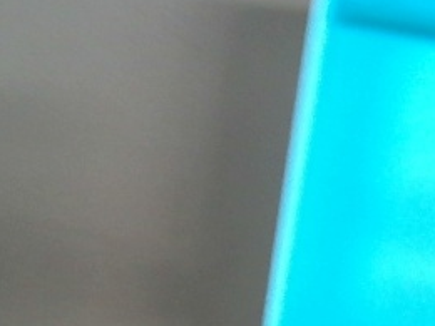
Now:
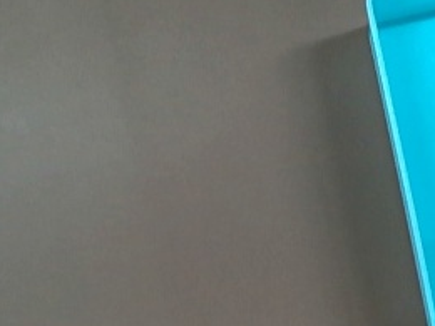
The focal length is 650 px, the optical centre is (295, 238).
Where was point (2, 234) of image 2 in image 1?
out of view
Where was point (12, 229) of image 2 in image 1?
out of view
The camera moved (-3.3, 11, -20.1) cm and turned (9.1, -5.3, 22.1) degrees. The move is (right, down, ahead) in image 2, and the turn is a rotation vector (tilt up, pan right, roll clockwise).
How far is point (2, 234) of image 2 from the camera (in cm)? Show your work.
Match in image 1: out of view, so can't triangulate
Depth ≈ 56.2 cm
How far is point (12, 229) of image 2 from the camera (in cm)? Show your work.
Match in image 1: out of view, so can't triangulate
Depth ≈ 56.1 cm
